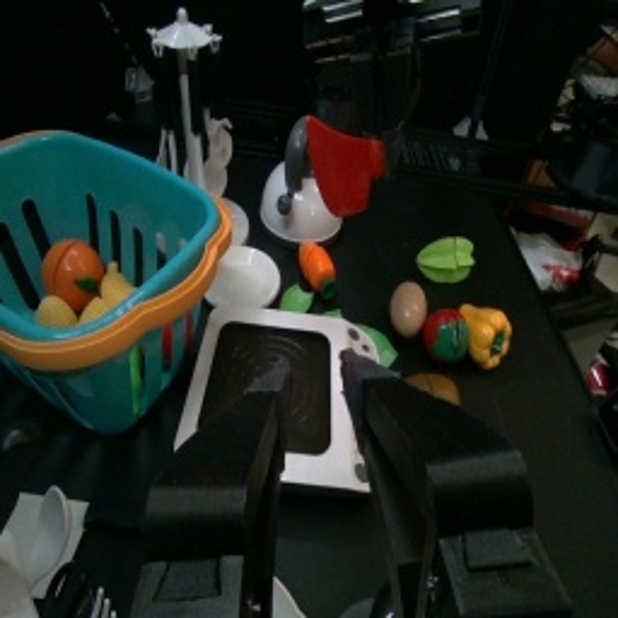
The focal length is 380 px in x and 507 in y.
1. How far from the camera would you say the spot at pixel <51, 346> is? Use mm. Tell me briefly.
It's 240 mm away.
